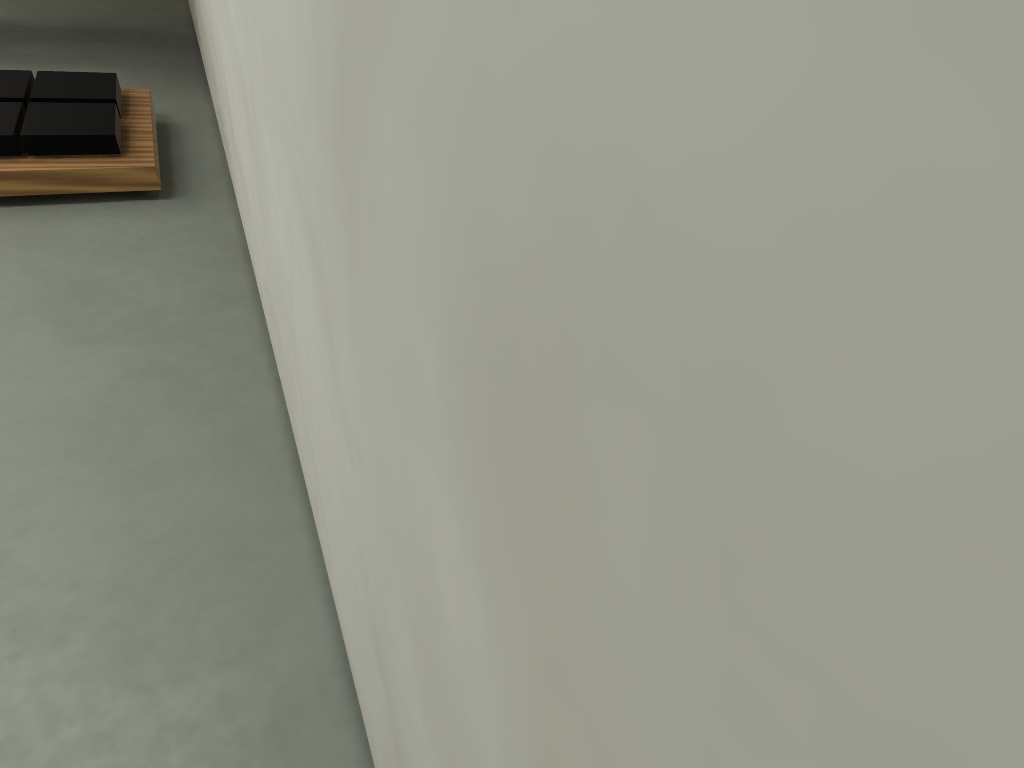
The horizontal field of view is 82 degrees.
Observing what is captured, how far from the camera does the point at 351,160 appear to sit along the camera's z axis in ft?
1.229

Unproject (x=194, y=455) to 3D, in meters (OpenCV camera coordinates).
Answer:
(-0.852, 0.192, 1.576)

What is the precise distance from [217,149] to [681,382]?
328.8 centimetres

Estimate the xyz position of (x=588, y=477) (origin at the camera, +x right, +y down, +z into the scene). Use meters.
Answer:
(0.022, 0.027, 0.169)

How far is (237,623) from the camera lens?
1.285 meters

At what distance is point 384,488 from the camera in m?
0.480

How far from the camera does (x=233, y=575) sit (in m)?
1.360

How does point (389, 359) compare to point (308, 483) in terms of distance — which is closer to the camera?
point (389, 359)

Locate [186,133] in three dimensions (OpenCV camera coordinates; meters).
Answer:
(-1.614, -1.242, 2.912)

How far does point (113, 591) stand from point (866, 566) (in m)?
1.577

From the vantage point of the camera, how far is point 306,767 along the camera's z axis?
111.7 cm

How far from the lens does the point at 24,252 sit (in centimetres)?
206.5

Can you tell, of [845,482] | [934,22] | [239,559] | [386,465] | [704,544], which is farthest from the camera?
[239,559]

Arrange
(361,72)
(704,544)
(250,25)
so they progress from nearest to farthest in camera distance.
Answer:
(704,544) → (361,72) → (250,25)

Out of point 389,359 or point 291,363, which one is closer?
point 389,359

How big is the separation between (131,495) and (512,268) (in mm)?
1618

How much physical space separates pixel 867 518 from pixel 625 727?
0.393 feet

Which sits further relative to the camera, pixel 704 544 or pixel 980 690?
pixel 704 544

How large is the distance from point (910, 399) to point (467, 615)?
0.276 m

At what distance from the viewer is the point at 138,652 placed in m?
1.213

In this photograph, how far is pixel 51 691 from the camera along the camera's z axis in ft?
3.738

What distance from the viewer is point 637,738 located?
17.1cm

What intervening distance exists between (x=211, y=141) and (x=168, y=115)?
1.207ft
